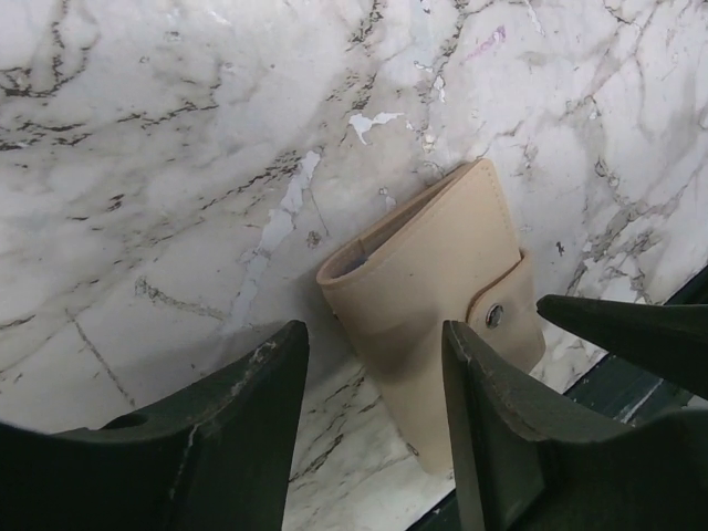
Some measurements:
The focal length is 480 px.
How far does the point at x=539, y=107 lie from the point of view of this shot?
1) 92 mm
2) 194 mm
2
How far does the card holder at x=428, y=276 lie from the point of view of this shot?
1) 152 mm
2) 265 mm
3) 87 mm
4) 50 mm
1
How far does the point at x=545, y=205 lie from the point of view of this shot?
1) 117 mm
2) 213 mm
2
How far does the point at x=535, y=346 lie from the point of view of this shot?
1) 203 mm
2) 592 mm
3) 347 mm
1
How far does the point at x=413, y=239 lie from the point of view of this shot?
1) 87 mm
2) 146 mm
2
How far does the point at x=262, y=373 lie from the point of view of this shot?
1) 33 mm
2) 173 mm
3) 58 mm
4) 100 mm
4
